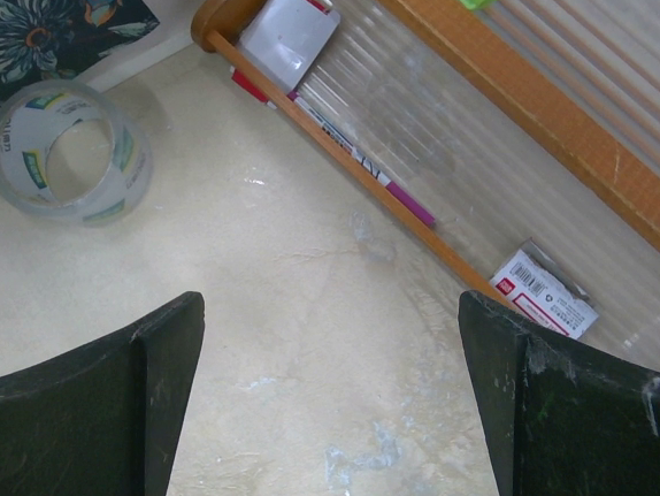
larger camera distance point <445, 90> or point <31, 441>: point <445, 90>
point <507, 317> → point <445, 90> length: 0.27 metres
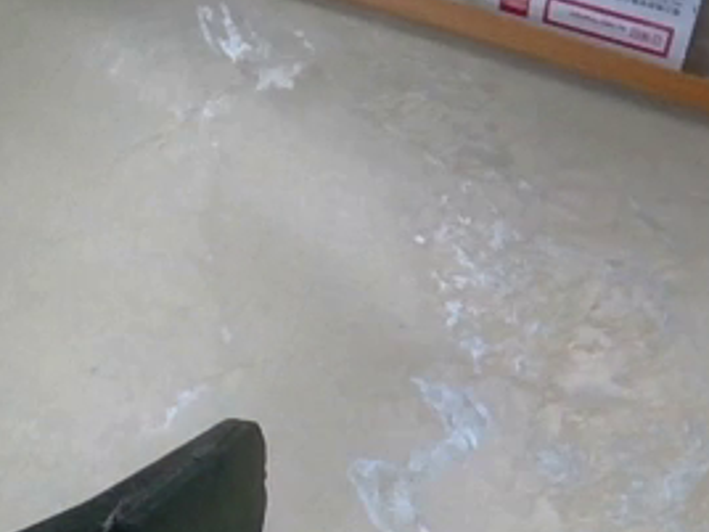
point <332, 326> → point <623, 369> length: 0.10 metres
